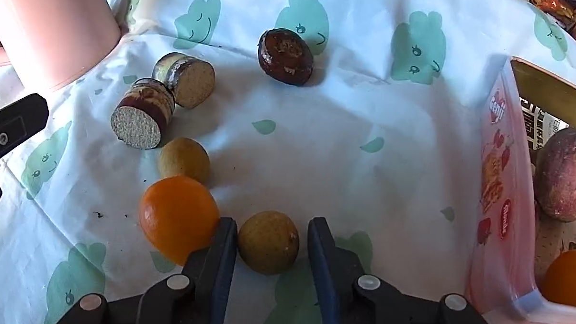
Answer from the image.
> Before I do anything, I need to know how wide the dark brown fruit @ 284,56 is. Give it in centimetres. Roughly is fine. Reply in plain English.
Side to side, the width of the dark brown fruit @ 284,56 is about 4 centimetres.
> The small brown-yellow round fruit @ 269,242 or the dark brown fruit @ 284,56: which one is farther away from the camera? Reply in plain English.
Given the small brown-yellow round fruit @ 269,242 and the dark brown fruit @ 284,56, the farther one from the lens is the dark brown fruit.
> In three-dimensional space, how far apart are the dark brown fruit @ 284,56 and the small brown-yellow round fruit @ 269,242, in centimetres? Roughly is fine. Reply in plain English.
The distance from the dark brown fruit @ 284,56 to the small brown-yellow round fruit @ 269,242 is 12 centimetres.
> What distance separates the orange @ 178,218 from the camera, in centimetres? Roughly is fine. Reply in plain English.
In camera coordinates, the orange @ 178,218 has a depth of 11 centimetres.
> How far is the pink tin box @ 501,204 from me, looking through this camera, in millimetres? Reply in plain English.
The pink tin box @ 501,204 is at a depth of 96 millimetres.
